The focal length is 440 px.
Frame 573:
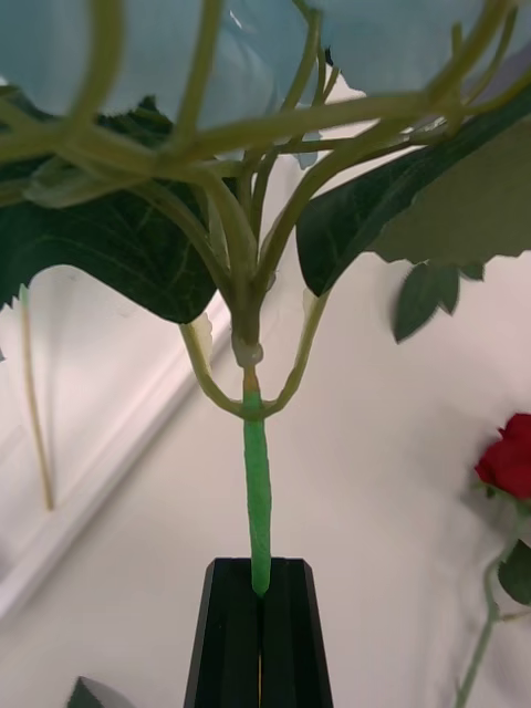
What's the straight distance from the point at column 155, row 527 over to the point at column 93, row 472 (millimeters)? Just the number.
65
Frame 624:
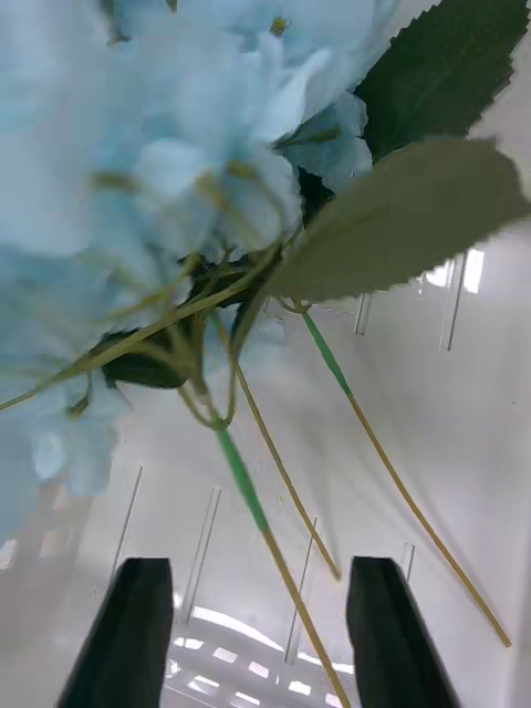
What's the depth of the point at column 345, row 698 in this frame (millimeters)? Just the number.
213
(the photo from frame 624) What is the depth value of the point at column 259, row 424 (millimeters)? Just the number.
250
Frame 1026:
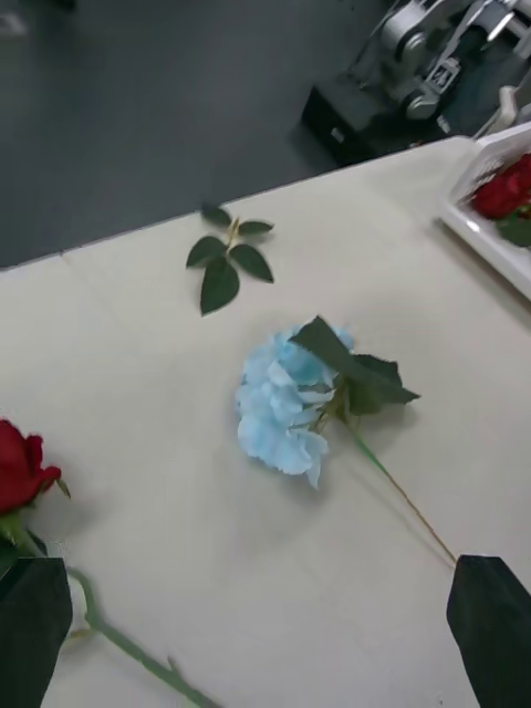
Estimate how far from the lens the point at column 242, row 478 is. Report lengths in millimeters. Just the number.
352
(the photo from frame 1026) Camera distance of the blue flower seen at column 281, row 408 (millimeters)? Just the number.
330
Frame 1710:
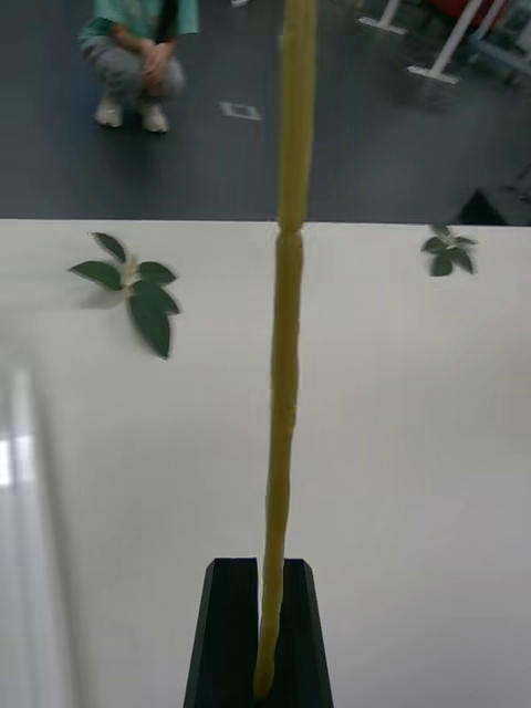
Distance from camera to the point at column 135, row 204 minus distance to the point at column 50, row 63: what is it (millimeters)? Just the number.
-435
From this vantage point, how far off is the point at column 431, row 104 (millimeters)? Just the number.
3668
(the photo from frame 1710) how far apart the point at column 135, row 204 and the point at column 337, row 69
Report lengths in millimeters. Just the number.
2676
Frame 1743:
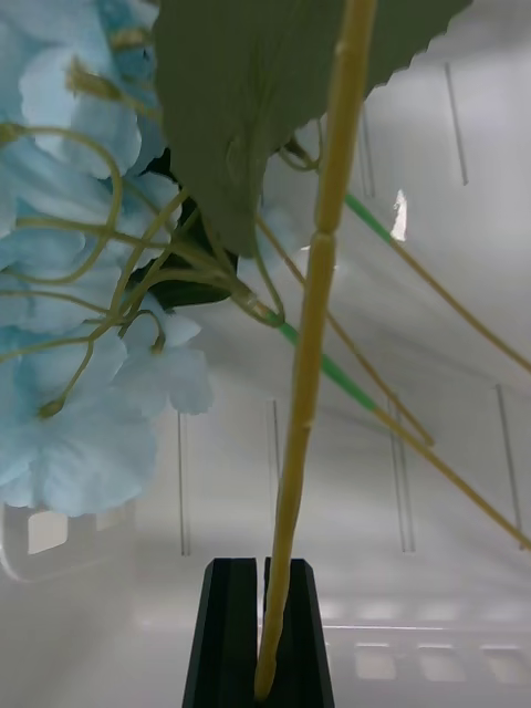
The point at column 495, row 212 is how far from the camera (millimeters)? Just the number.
218
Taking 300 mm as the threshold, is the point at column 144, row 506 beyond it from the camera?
No.
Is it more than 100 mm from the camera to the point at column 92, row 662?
Yes.
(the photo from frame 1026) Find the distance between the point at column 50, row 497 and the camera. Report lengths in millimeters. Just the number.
299
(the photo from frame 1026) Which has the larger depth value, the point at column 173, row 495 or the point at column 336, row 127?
point at column 336, row 127
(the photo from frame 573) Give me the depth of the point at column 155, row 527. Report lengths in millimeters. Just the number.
305
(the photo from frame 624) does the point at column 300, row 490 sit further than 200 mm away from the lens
Yes.
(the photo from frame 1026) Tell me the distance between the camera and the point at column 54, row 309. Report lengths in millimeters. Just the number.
376
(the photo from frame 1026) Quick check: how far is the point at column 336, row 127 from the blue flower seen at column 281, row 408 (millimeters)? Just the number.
2118
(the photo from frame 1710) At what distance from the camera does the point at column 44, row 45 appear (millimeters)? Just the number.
2268
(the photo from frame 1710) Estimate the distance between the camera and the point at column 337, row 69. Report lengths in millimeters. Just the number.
3474
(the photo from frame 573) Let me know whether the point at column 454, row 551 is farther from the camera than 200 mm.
Yes.
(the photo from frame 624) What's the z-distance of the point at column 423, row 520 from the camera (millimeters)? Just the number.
222
